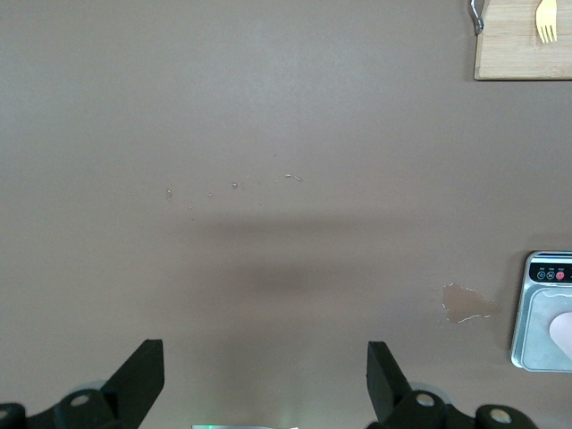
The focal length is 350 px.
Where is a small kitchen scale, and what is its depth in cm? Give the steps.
Pixel: (542, 330)
Endpoints: (541, 252), (541, 371)
Size in pixels = 371 - 252 = 119 px
Actual size: about 19.7 cm
Depth = focal length * actual size / size in pixels = 350 * 19.7 / 119 = 57.9 cm
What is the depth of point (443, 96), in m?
0.500
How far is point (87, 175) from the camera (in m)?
0.534
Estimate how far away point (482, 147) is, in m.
0.516
